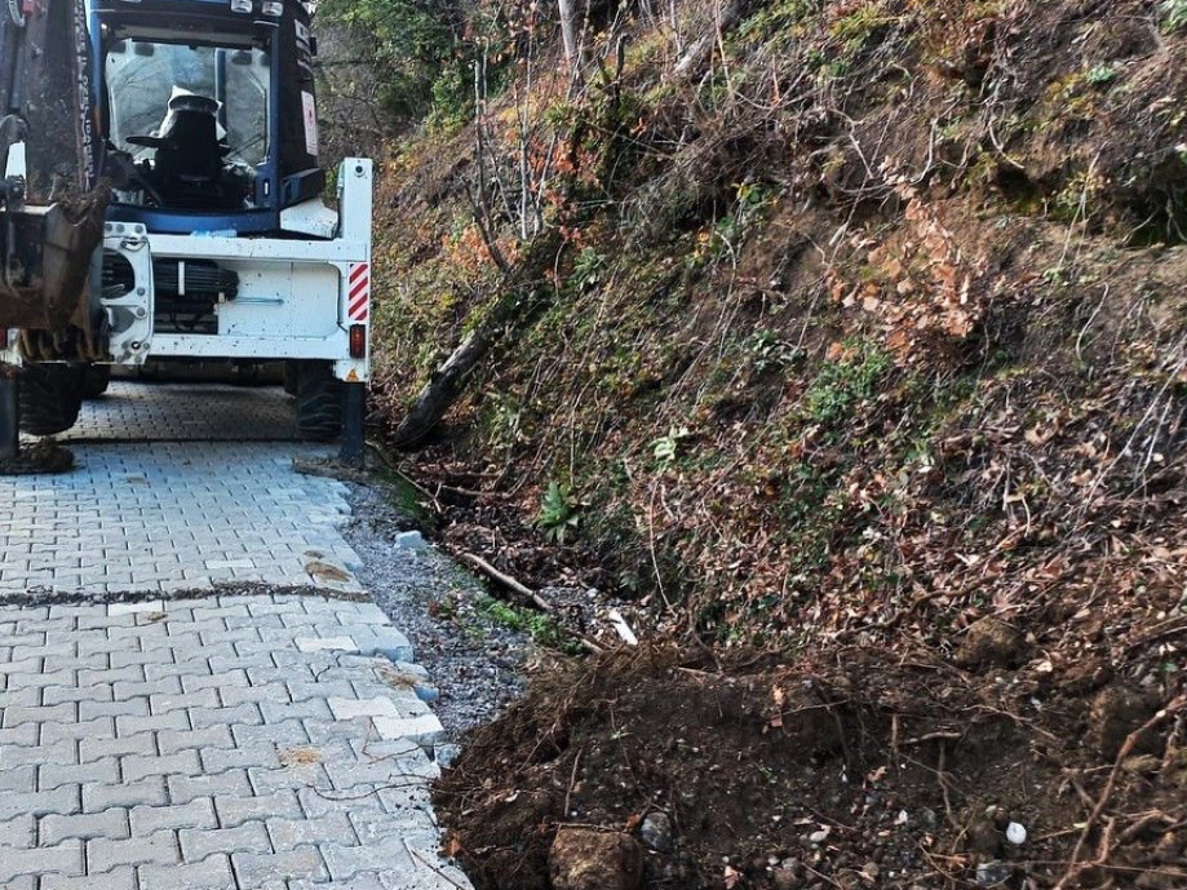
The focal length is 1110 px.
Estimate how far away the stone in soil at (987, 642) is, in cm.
356.2
